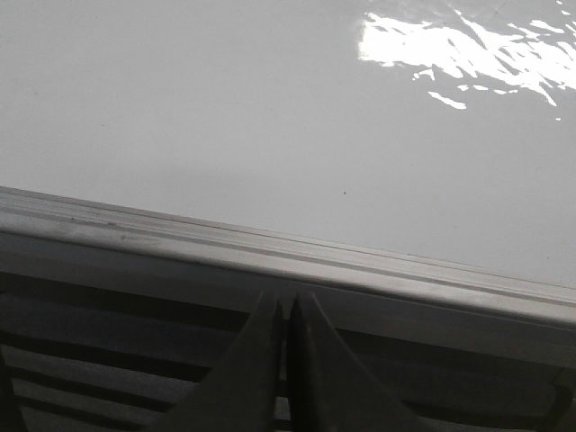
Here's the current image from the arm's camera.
(1) Which one is farther, camera-wise: the spot at <31, 107> or the spot at <346, 369>? Return JSON.
Solution: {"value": "spot at <31, 107>"}
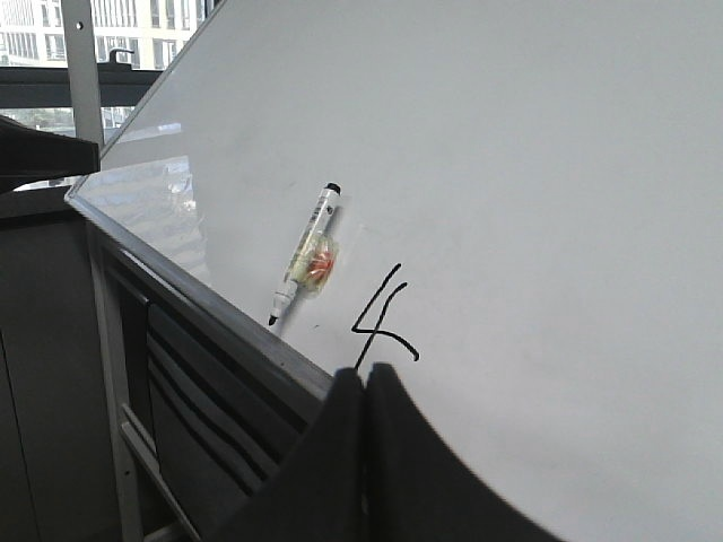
(2) Which one is farther, camera-wise: the spot at <338, 115> or the spot at <556, 149>? Return JSON.
Solution: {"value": "spot at <338, 115>"}
